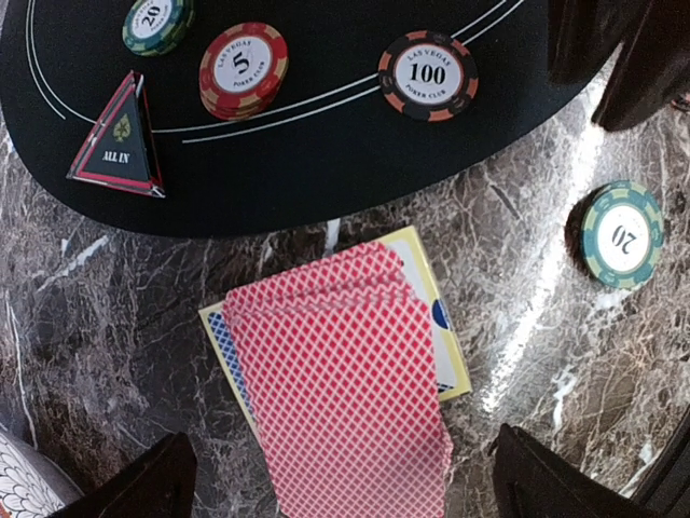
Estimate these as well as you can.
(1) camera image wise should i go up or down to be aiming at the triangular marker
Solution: up
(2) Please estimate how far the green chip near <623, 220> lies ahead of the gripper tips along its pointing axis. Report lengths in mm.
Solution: 49mm
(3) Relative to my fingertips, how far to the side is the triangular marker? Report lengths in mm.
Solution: left 113mm
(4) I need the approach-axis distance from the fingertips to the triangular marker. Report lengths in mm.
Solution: 103mm
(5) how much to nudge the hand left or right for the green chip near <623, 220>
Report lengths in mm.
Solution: right 111mm
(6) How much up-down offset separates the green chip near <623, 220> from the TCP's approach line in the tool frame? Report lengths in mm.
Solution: up 55mm
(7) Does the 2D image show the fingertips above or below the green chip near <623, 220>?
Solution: below
